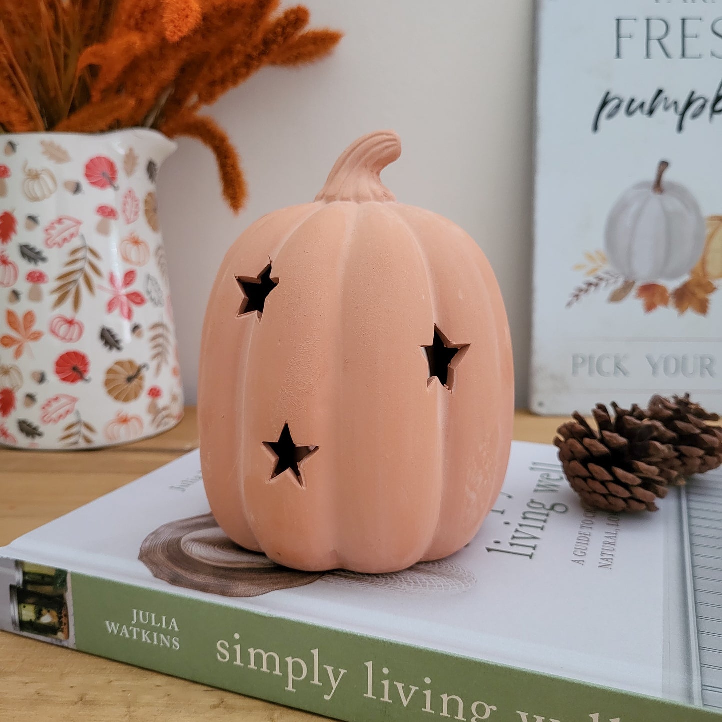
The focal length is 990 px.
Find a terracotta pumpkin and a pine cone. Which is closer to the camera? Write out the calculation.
Terracotta pumpkin: at (354, 380), depth ≈ 31.9 cm
Pine cone: at (617, 460), depth ≈ 38.5 cm
Depths: 31.9 < 38.5
Answer: terracotta pumpkin
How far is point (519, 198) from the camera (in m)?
0.57
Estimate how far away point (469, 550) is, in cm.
35.4
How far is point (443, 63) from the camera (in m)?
0.56
